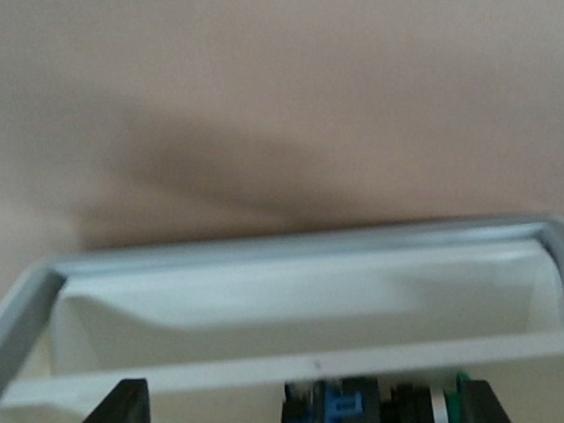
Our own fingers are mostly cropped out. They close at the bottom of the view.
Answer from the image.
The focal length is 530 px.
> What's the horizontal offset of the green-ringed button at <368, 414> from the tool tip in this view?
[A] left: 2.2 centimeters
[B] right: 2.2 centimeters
B
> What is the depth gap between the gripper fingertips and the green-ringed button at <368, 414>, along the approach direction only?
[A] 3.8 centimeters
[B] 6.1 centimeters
A
